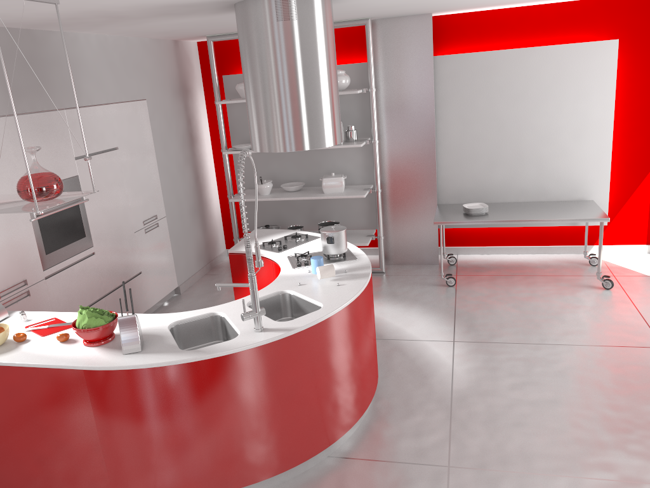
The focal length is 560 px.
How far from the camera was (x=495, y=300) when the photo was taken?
5192 mm

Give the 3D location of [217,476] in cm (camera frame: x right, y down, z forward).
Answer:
(-55, 119, 288)

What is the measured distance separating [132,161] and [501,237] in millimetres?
3997

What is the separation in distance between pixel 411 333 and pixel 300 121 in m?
2.06

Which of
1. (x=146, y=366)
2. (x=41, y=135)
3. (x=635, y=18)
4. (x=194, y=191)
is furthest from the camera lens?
(x=194, y=191)

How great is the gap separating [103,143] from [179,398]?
2.88 meters

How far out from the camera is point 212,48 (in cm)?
583

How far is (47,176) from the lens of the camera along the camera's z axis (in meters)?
2.76

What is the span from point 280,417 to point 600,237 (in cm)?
364

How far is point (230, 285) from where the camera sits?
9.41 feet

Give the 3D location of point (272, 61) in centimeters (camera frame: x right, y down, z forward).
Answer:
(-33, -115, 354)

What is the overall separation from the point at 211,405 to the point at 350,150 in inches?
155

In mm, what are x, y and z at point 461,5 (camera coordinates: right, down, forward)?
(1210, -2118, 5003)

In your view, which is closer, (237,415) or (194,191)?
(237,415)

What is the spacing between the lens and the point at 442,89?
226 inches

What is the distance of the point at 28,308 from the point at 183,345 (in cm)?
152

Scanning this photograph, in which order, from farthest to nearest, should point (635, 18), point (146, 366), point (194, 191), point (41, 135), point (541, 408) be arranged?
point (194, 191)
point (635, 18)
point (41, 135)
point (541, 408)
point (146, 366)

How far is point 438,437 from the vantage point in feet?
11.0

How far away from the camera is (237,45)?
6.39 m

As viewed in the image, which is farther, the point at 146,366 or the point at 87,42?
the point at 87,42

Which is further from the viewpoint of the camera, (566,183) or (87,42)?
(566,183)

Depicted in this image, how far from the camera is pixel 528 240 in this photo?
20.7ft

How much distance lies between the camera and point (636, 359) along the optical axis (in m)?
3.99
